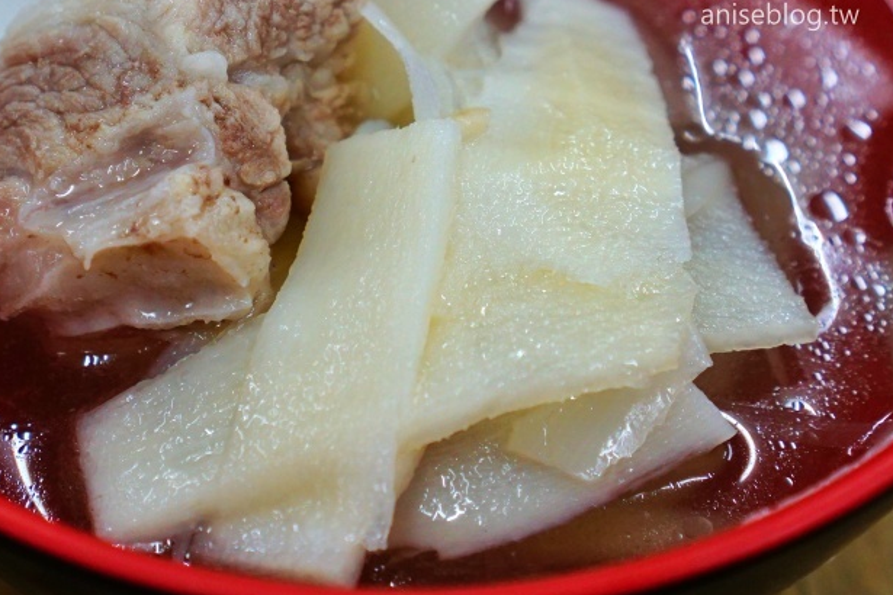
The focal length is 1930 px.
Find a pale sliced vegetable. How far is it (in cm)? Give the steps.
Location: (558, 225)
Edge pixels: (519, 408), (601, 3)
Span in the image = sqrt((601 - 519)^2 + (408 - 3)^2) = 413 px
Real span ≈ 3.6 cm
Distance = focal length * real span / span in the image = 1930 * 3.6 / 413 = 16.8 cm
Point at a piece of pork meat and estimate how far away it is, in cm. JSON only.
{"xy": [153, 138], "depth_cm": 16.6}
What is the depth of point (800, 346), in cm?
17.5
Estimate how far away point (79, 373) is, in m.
0.17
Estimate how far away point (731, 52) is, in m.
0.20
